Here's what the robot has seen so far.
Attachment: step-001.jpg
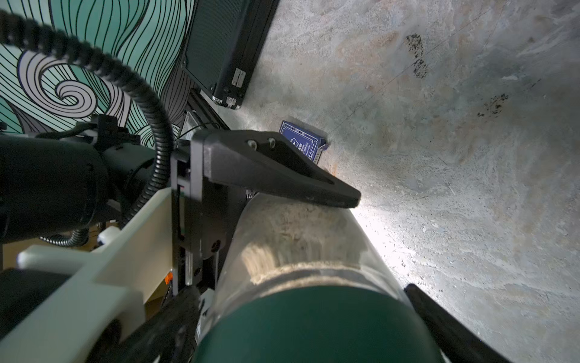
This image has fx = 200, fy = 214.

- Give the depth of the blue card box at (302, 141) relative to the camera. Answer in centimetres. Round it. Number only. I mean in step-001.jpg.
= 34
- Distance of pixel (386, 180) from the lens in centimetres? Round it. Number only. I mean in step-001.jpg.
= 28
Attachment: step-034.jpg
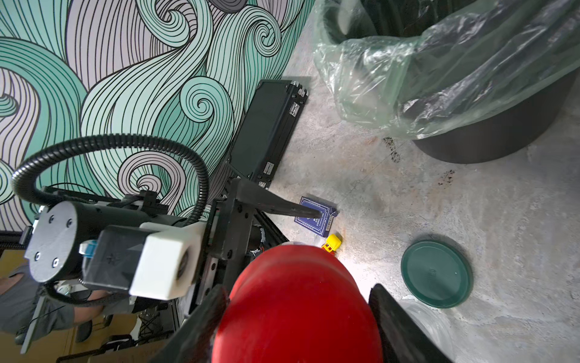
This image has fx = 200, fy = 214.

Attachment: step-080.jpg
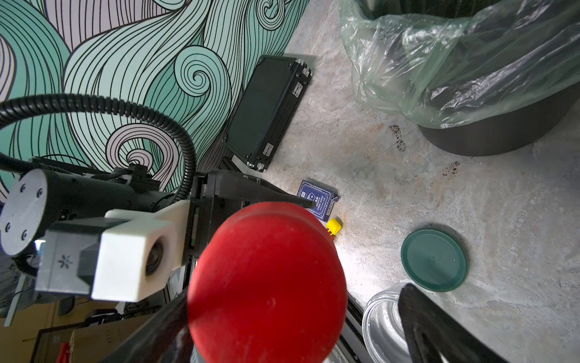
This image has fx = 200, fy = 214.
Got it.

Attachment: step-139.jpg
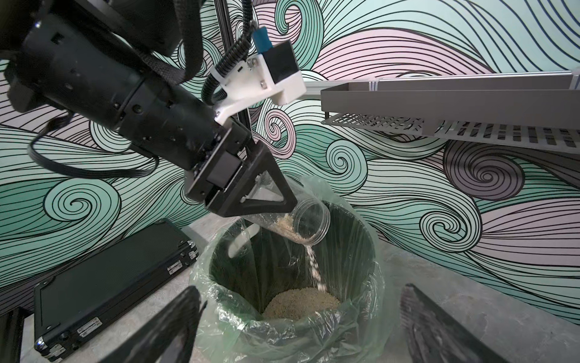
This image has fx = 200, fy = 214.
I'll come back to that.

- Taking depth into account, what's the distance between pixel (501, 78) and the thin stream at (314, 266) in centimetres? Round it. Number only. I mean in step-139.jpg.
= 42
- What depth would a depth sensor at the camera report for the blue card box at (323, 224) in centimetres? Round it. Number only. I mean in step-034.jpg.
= 42
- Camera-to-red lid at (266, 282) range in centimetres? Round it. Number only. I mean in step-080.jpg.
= 8
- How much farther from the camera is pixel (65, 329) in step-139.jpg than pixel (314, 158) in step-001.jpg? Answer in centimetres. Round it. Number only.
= 6
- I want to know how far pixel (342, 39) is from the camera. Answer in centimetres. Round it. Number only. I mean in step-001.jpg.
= 32
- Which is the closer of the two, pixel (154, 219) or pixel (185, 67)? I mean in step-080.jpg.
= pixel (154, 219)
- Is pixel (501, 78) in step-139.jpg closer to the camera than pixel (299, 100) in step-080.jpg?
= Yes.
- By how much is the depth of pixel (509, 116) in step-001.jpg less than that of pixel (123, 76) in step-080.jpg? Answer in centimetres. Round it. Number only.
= 30
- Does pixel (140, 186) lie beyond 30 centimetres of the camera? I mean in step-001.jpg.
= No.
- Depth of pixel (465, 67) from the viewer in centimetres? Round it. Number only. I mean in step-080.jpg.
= 14
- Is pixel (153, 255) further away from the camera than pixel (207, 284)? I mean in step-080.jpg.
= Yes.
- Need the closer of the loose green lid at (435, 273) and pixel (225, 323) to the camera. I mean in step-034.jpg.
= pixel (225, 323)
